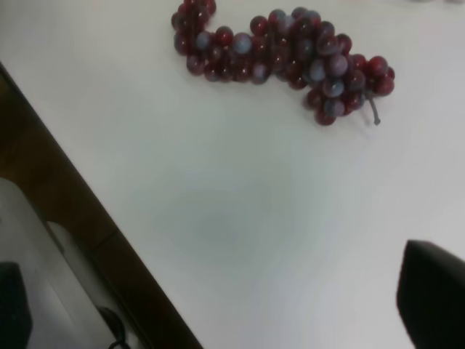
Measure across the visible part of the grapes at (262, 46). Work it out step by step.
Actual size ≈ 22.0 cm
Endpoints: (175, 12), (387, 95)
Apparent size = √((387 - 175)² + (95 - 12)²) = 228 px
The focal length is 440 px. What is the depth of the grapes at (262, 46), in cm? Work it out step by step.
Depth = focal length × actual size / apparent size = 440 × 22.0 / 228 = 42.5 cm
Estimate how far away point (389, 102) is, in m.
0.405
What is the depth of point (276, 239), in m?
0.358
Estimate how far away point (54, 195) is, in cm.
121.5
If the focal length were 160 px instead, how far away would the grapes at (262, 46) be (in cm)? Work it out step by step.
Depth = focal length × actual size / apparent size = 160 × 22.0 / 228 = 15.4 cm
